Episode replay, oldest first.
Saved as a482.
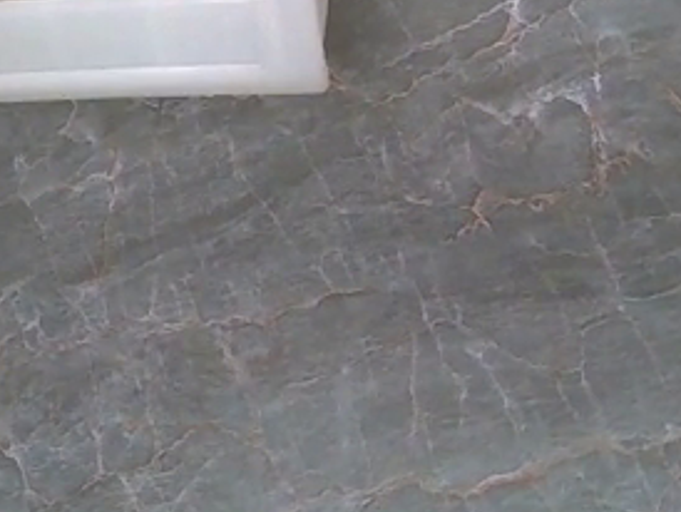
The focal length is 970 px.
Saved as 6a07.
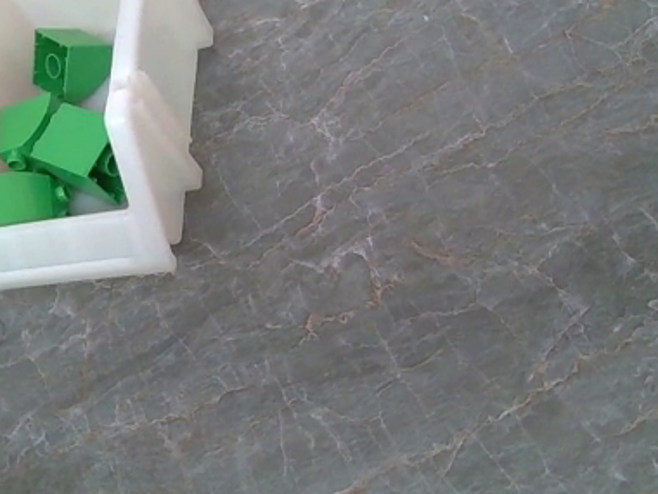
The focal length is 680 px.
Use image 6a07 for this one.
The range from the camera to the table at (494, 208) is 28.6 cm.
